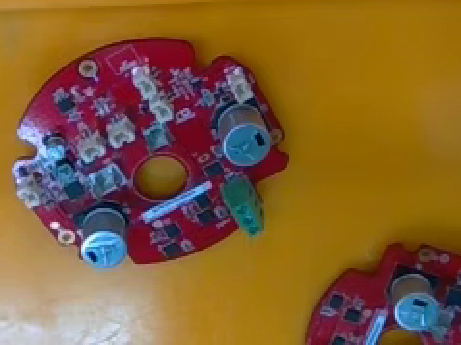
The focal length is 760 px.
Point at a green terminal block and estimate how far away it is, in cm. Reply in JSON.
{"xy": [242, 201], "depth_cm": 27.0}
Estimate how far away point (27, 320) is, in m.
0.299
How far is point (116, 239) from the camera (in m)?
0.263
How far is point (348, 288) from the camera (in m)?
0.294
